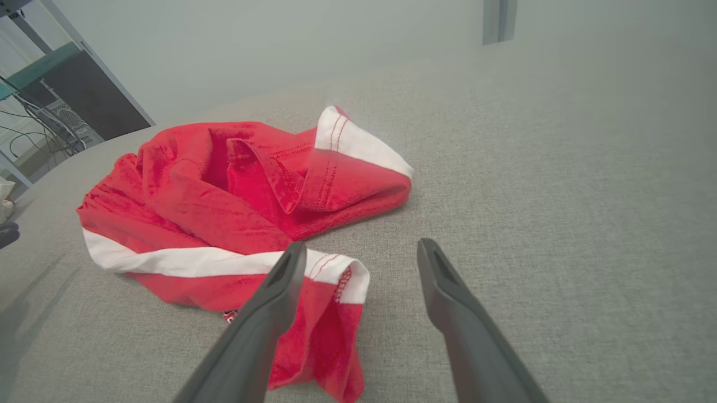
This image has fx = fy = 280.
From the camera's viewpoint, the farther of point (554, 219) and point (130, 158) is point (130, 158).
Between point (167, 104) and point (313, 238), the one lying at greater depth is point (167, 104).
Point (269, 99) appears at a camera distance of 15.8 inches.
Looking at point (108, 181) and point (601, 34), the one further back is point (601, 34).
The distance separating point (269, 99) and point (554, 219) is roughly 15.3 inches.
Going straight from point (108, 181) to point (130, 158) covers 1.1 inches.
